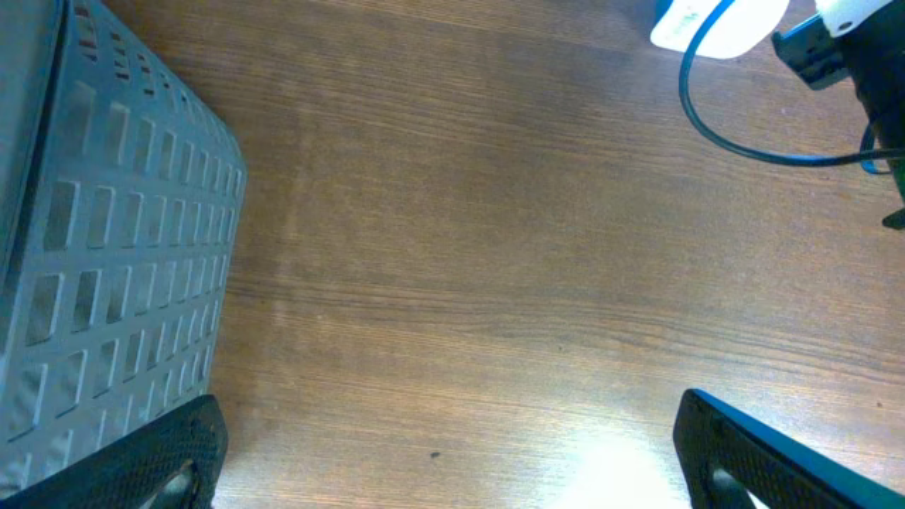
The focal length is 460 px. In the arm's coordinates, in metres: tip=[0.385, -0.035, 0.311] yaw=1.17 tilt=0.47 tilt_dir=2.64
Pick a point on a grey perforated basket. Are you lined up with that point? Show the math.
Grey perforated basket: at (127, 221)
Where the gripper would land: (435, 296)
Error right in the picture ≈ -0.152 m
Error up in the picture ≈ 0.051 m
Picture right, in the arm's axes = (cos(yaw), sin(yaw)) = (cos(1.17), sin(1.17)) = (0.390, 0.921)
Picture up, in the arm's axes = (-sin(yaw), cos(yaw)) = (-0.921, 0.390)
Move = error right × picture right + error up × picture up = -0.152 × (0.390, 0.921) + 0.051 × (-0.921, 0.390) = (-0.106, -0.120) m
New position = tip + move = (0.385, -0.035) + (-0.106, -0.120) = (0.279, -0.155) m
Distance to move = √((-0.106)² + (-0.120)²) = 0.160 m
Lined up (within 0.02 m)? 0.160 ≥ 0.02, so no
